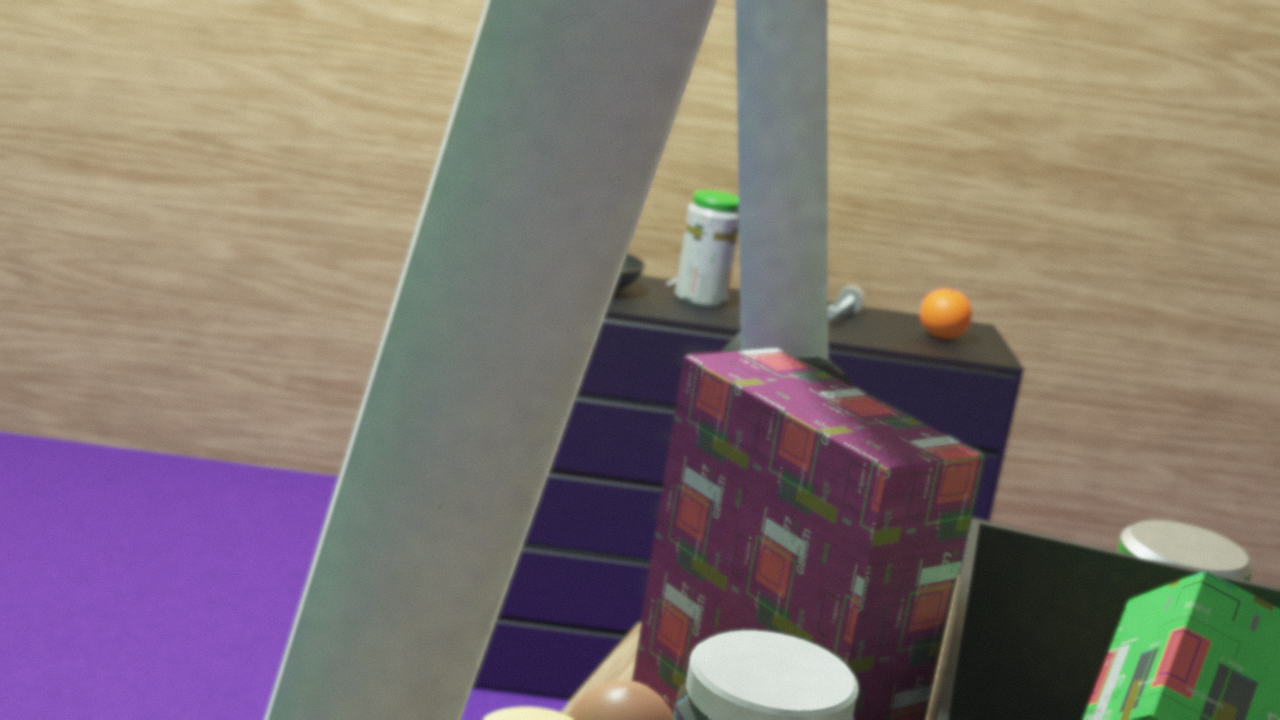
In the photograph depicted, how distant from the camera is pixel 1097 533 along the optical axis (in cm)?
321.2

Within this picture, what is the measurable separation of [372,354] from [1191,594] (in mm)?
2440

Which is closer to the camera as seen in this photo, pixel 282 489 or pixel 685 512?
pixel 685 512

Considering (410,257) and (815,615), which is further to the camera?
(815,615)

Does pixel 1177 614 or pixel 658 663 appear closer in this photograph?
pixel 1177 614

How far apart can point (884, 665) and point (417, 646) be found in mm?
401

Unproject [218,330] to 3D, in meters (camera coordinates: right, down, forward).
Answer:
(-0.736, -0.051, 3.076)

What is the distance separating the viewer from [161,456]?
3.130m

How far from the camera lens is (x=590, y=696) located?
2.821ft

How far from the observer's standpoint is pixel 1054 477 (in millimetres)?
3178

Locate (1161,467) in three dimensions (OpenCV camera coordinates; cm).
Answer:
(93.9, 19.4, 317.4)

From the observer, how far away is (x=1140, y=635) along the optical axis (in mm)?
793

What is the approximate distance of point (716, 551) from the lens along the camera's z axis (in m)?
0.891

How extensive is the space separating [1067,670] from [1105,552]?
0.240 ft

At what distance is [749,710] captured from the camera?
685 millimetres

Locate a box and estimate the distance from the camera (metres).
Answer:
[805,528], 0.835 metres

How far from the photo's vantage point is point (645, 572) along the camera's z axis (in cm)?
244.9
